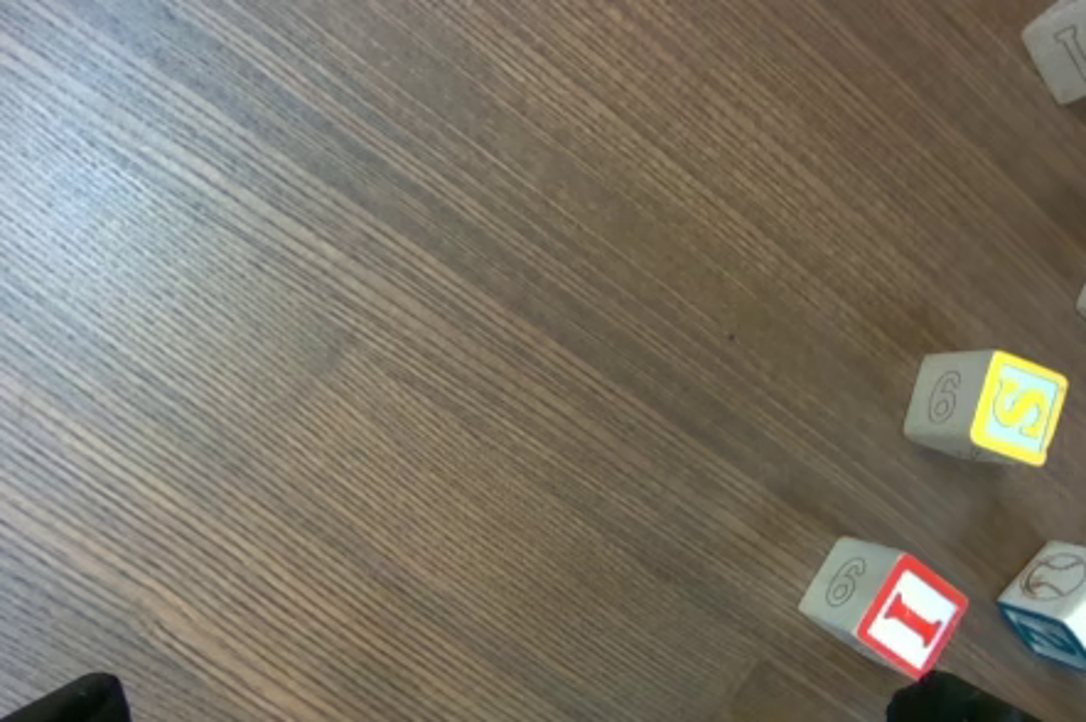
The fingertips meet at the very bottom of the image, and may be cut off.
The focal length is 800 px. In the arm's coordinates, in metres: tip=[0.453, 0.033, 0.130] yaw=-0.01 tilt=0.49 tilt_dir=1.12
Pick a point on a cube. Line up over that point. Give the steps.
Cube: pixel (1082, 612)
Going straight down, the gripper lands at: (415, 542)
Error right in the picture ~ 0.209 m
Error up in the picture ~ -0.024 m
Picture right, in the arm's axes = (cos(yaw), sin(yaw)) = (cos(-0.01), sin(-0.01)) = (1.000, -0.010)
Picture up, in the arm's axes = (-sin(yaw), cos(yaw)) = (0.010, 1.000)
Move = error right * picture right + error up * picture up = 0.209 * (1.000, -0.010) + (-0.024) * (0.010, 1.000) = (0.209, -0.026) m
New position = tip + move = (0.453, 0.033) + (0.209, -0.026) = (0.662, 0.007) m
Distance to move = sqrt(0.209**2 + (-0.026)**2) = 0.211 m
Lined up before moving (within 0.02 m)? 0.211 >= 0.02, so no
